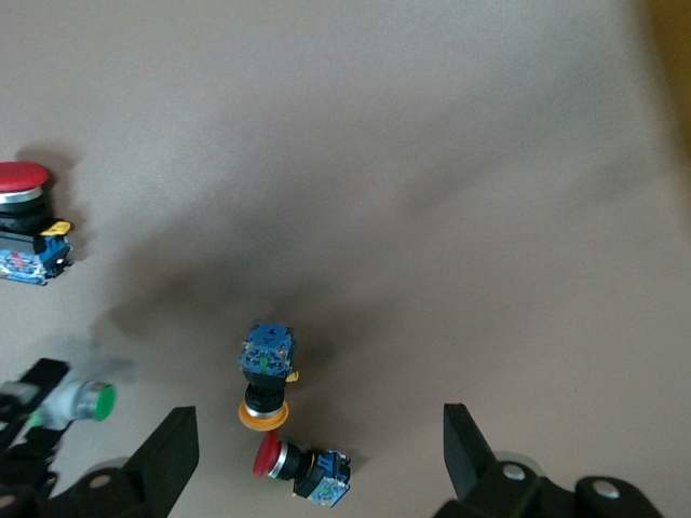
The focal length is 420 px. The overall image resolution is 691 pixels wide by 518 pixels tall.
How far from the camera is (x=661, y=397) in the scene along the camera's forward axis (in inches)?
12.09

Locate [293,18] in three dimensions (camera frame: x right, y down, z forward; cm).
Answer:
(-2.9, -13.0, 22.3)

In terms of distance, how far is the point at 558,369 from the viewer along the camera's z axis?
305mm

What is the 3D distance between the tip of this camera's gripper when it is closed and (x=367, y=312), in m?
0.14

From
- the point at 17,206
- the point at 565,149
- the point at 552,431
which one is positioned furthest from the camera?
the point at 552,431

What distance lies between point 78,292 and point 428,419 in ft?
0.96

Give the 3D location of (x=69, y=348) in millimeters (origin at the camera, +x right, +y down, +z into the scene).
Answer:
(-233, 73, 347)

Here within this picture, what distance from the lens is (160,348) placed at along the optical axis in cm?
33.7

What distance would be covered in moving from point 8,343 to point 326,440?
284 millimetres

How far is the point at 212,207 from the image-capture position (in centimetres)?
27.6

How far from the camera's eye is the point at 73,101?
0.25m

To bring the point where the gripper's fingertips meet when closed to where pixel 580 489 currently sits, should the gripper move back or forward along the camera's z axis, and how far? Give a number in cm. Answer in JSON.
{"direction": "back", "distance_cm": 6.8}

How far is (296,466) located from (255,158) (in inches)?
9.91

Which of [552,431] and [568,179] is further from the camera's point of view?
[552,431]

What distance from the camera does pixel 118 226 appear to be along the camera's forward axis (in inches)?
11.42

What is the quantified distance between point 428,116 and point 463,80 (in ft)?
0.09

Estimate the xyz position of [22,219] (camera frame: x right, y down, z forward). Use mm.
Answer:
(-209, -26, 265)

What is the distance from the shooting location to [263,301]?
1.004 feet

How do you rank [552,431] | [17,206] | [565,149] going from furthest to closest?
[552,431], [17,206], [565,149]

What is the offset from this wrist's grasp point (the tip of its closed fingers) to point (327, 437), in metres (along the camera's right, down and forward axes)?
(-0.007, 0.094, 0.199)

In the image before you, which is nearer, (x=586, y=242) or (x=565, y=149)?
(x=565, y=149)

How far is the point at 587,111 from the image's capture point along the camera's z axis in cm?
22.7

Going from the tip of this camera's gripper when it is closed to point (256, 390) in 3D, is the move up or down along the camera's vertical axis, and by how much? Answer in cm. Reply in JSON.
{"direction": "down", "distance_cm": 3.6}

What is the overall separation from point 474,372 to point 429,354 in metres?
0.04

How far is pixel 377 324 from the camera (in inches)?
11.98

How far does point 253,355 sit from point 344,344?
0.07m

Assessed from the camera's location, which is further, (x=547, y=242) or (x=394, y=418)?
(x=394, y=418)
